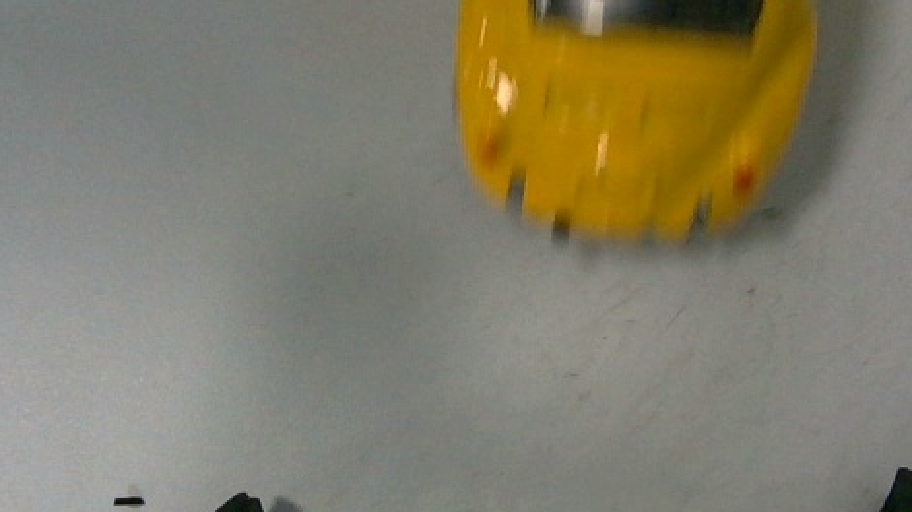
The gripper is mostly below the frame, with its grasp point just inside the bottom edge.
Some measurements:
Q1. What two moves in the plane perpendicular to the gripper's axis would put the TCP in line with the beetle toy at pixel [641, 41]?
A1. Move 10 millimetres right and 55 millimetres up.

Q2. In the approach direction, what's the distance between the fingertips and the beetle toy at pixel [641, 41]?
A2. Estimated 16 millimetres.

